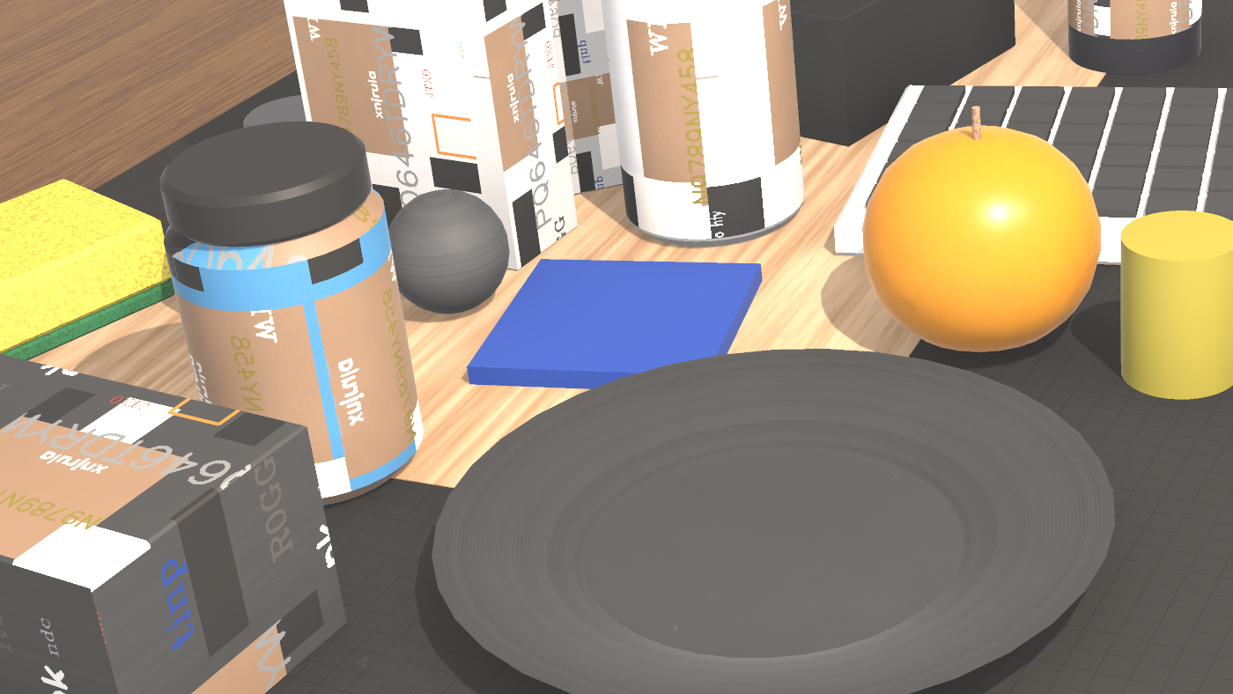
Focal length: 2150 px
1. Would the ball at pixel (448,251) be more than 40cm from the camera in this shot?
Yes
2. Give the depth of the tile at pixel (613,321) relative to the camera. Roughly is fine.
~71cm
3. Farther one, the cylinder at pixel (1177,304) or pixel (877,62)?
Pixel (877,62)
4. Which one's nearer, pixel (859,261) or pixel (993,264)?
Pixel (993,264)
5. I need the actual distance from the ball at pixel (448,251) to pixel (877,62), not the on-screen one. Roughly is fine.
~21cm
